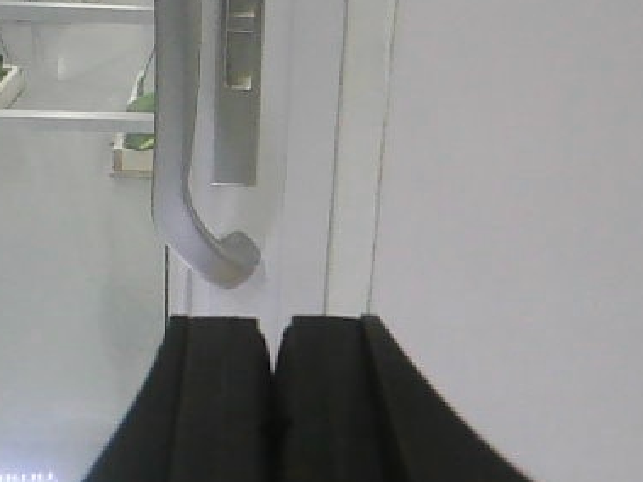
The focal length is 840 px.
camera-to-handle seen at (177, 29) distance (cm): 42.6
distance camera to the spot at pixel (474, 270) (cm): 58.2
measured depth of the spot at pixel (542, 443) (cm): 64.6
